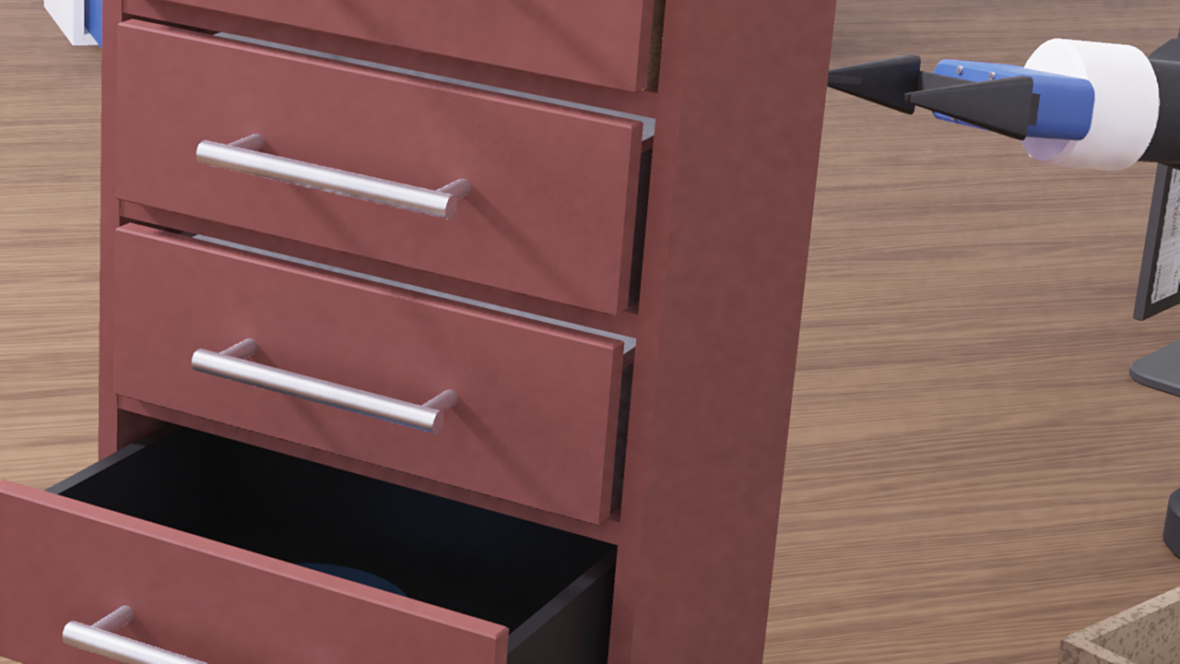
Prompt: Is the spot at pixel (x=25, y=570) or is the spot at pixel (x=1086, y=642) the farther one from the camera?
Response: The spot at pixel (x=1086, y=642)

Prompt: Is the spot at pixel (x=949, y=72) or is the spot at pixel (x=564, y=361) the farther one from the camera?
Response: The spot at pixel (x=949, y=72)

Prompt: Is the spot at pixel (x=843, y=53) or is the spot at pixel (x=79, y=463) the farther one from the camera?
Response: The spot at pixel (x=843, y=53)

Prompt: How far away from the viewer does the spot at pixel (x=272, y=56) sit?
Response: 1.15 metres

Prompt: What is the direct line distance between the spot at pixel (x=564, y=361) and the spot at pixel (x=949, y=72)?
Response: 0.39 metres

